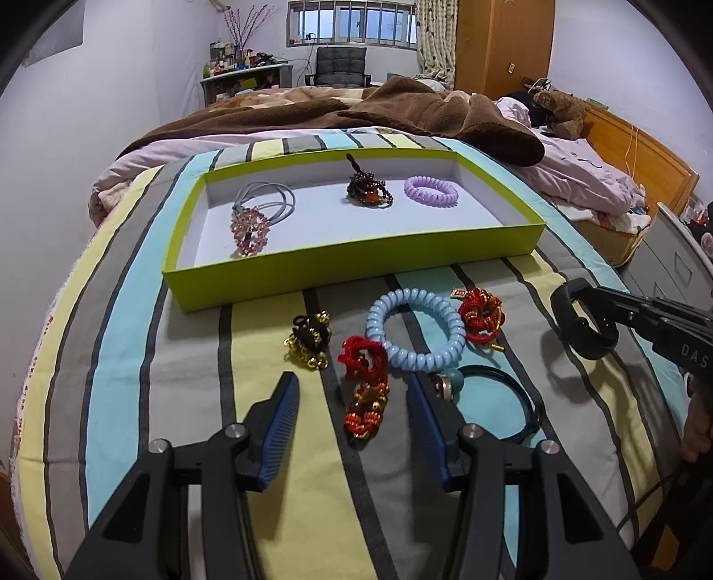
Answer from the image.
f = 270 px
With the shallow lime-green tray seen at (357,263) as zero, what's the depth of the dark beaded charm seen at (368,192)?
(1) 0.094 m (2) 0.063 m (3) 0.139 m (4) 0.206 m
Answer: 2
checking depth order, pixel (272,525) or pixel (285,364) nearer the camera?
(1) pixel (272,525) (2) pixel (285,364)
Answer: 1
How far away from the viewer does the striped bedspread seen at (134,357) sit?
(1) 0.124 m (2) 0.078 m
Answer: 1
If you measured straight from the striped bedspread seen at (134,357) to the dark beaded charm seen at (368,192) with a ruler, what would you get?
(1) 0.073 m (2) 0.217 m (3) 0.105 m (4) 0.151 m
Answer: 2
Depth to pixel (182,354), please.
(1) 0.130 m (2) 0.247 m
Answer: 1
From the camera's point of view, which is nearer: pixel (565,163) or pixel (240,86)?
(1) pixel (565,163) (2) pixel (240,86)
Answer: 1
Farther one, pixel (548,399) or pixel (160,225)?
(1) pixel (160,225) (2) pixel (548,399)
Answer: 1
